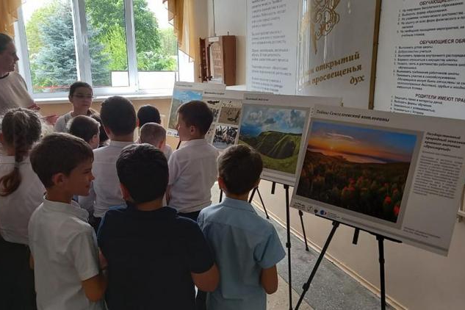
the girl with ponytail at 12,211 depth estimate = 6 feet.
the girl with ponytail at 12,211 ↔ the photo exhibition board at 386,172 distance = 5 feet.
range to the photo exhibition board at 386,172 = 6 feet.
